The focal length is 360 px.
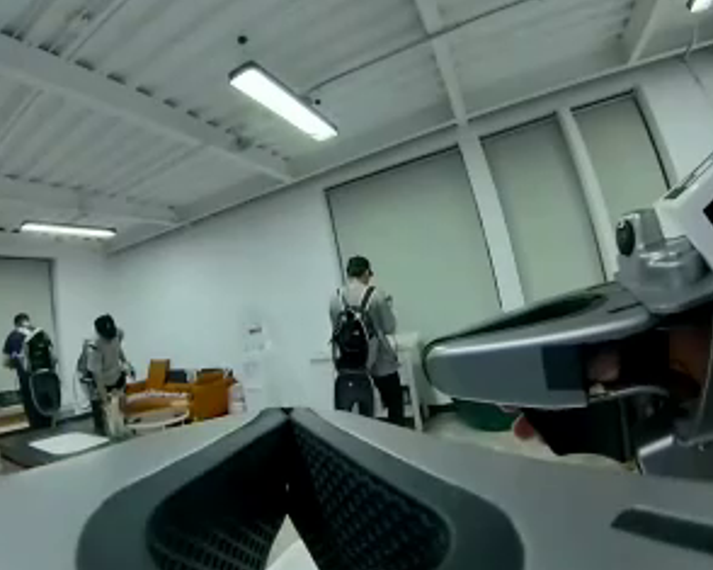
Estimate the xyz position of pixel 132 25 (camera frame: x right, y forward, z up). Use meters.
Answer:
(-1.201, 1.455, 1.430)

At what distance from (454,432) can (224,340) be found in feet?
9.549

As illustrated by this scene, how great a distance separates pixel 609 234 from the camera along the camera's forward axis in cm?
314.6

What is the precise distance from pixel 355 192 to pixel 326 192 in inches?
13.48

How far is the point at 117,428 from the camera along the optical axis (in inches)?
61.33

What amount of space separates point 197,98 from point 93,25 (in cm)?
103.1

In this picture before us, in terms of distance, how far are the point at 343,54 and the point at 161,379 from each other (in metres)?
4.765

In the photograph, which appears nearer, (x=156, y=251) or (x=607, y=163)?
(x=607, y=163)

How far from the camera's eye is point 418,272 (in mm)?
3821

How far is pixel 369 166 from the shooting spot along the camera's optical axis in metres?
3.896

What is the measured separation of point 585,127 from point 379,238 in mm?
2385

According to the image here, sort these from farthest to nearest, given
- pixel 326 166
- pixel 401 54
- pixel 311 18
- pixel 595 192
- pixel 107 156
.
pixel 326 166
pixel 595 192
pixel 107 156
pixel 401 54
pixel 311 18

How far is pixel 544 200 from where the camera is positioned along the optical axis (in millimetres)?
3411

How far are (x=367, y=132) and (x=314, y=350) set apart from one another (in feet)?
8.123

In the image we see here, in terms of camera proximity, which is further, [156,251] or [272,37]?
[156,251]

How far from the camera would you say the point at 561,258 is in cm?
337.6

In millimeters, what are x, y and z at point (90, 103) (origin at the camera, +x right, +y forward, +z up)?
(-1632, 1710, 1113)

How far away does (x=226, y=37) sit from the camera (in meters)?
1.808

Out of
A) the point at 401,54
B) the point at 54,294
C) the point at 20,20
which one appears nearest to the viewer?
the point at 20,20

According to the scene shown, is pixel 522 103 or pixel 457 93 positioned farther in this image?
pixel 522 103

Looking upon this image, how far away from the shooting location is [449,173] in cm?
369.4

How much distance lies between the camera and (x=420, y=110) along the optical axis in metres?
3.459

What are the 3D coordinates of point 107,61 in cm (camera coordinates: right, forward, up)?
(-149.5, 164.5, 135.9)
